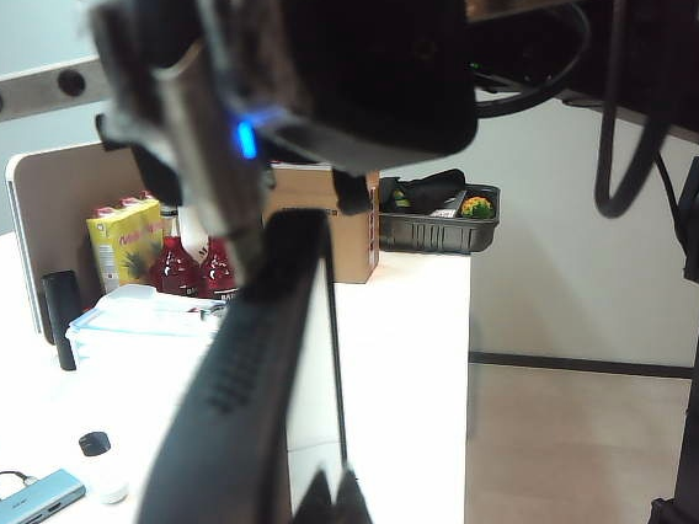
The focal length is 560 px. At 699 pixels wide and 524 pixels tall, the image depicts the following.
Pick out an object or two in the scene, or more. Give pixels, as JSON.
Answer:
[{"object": "black phone", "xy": [250, 391]}]

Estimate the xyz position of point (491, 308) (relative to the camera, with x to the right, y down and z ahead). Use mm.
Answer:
(613, 199, 2388)

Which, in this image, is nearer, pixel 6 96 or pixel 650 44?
pixel 6 96

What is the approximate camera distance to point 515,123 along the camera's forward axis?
6.954 ft

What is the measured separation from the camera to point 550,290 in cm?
230.5

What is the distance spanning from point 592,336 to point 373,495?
6.424 ft

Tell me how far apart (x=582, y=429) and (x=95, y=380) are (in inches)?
68.01

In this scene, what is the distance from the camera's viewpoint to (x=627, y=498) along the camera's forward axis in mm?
1663

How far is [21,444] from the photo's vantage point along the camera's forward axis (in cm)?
74.5

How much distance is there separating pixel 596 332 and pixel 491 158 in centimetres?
86.2

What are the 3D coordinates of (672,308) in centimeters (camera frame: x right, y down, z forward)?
(129.3, 18.5, 220.8)

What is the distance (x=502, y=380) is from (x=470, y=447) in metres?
0.495

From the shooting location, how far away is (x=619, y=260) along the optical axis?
7.212 ft

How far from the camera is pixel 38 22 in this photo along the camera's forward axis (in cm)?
207.0

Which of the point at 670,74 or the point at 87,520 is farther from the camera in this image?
the point at 87,520

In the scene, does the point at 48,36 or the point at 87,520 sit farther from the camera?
the point at 48,36

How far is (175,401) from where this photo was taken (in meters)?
0.830

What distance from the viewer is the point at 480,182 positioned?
2.223 m
